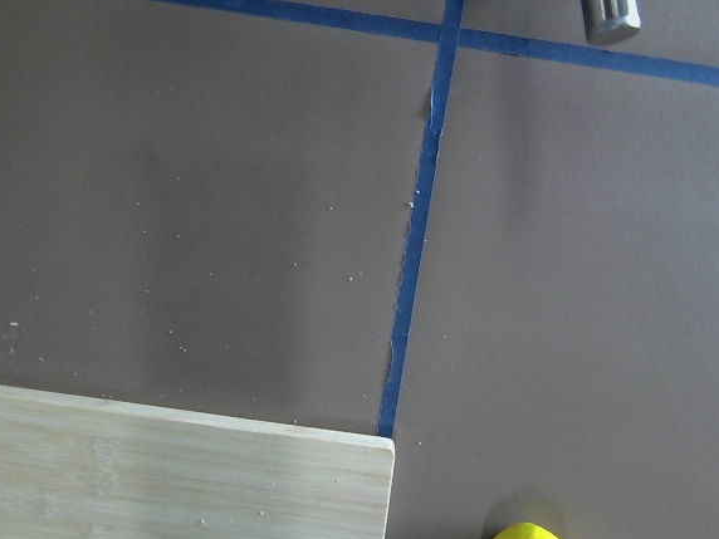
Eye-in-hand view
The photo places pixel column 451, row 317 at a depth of 344 mm.
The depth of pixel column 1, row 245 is 350 mm.
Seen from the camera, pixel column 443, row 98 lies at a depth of 326 mm.
